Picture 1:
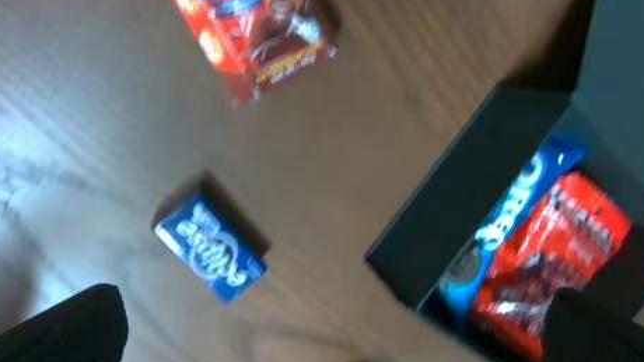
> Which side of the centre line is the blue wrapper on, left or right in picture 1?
Left
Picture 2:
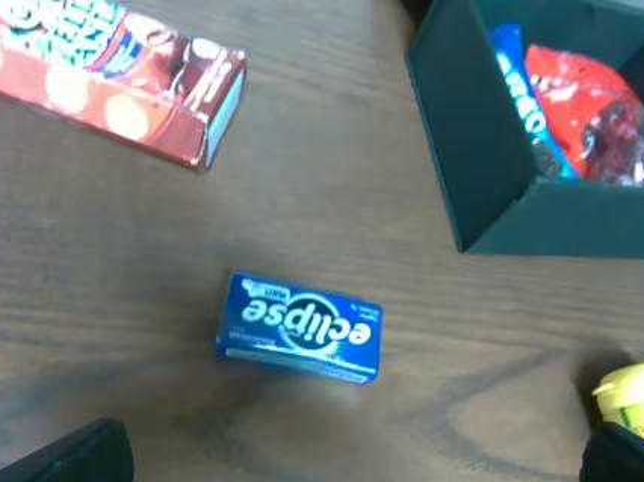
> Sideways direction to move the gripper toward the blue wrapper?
Right
